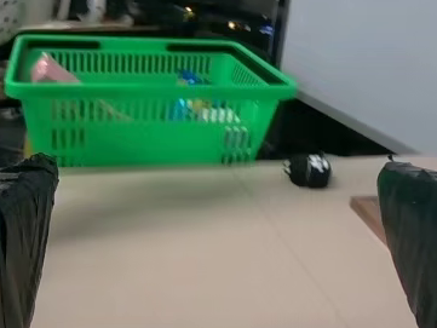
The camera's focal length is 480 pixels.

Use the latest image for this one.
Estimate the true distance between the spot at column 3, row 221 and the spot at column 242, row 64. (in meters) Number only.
0.776
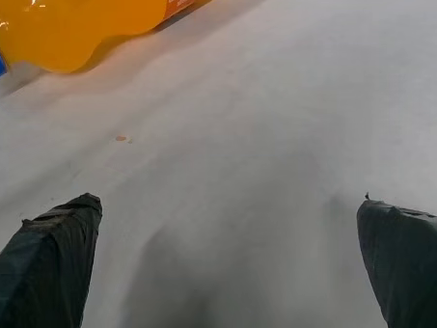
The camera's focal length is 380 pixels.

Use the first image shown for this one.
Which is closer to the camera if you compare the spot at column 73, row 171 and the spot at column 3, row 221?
spot at column 3, row 221
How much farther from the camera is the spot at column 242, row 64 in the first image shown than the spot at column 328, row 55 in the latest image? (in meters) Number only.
0.647
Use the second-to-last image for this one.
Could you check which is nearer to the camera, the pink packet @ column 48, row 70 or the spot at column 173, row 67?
pink packet @ column 48, row 70
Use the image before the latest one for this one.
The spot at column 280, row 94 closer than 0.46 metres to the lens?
No.
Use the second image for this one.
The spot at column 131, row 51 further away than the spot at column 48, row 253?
Yes.
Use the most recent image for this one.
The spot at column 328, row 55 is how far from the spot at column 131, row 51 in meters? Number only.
0.093
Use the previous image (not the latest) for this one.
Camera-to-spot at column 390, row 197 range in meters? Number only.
0.100
